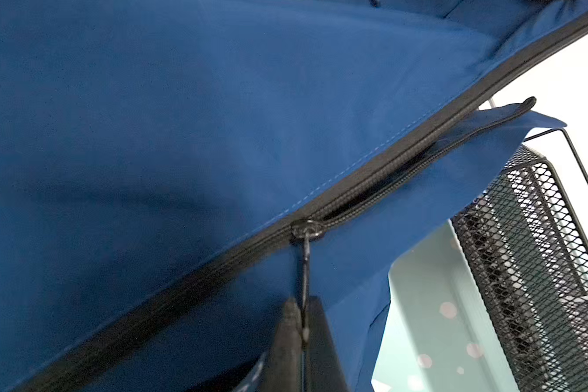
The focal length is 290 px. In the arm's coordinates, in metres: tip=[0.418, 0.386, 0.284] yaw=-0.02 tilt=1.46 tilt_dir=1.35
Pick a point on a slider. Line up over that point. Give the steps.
Slider: pixel (307, 231)
Spot straight below the gripper: (257, 333)
Error right in the picture ≈ -0.010 m (measured in the arm's xy plane; from this camera angle, the point appears right of the landing spot)
Error up in the picture ≈ 0.024 m
Picture right, in the arm's axes = (cos(yaw), sin(yaw)) = (cos(-0.02), sin(-0.02)) = (1.000, -0.020)
Picture up, in the arm's axes = (-sin(yaw), cos(yaw)) = (0.020, 1.000)
Move = error right · picture right + error up · picture up = -0.010 · (1.000, -0.020) + 0.024 · (0.020, 1.000) = (-0.010, 0.024) m
Goal = tip + move = (0.418, 0.386) + (-0.010, 0.024) = (0.408, 0.410) m
Length of the move = √((-0.010)² + 0.024²) = 0.026 m
Lined up to begin with (within 0.02 m)? 0.026 ≥ 0.02, so no
